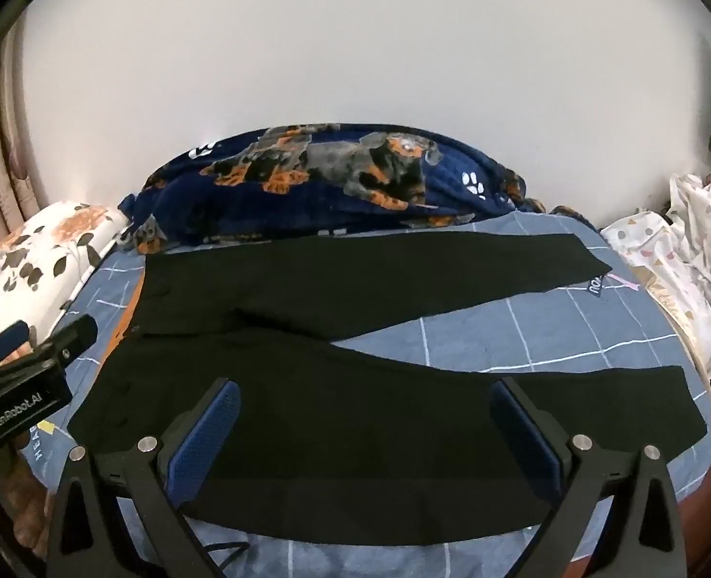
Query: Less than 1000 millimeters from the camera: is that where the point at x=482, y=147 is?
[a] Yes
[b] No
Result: a
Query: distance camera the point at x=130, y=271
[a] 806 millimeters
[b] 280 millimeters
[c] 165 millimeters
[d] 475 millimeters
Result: d
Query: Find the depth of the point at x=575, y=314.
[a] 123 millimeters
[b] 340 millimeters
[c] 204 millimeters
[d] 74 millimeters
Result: b
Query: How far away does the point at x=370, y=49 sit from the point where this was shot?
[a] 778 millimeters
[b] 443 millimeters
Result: b
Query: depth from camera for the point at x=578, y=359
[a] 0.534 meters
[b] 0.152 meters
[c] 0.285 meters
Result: c
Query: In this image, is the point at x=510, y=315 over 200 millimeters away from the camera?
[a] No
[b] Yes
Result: b
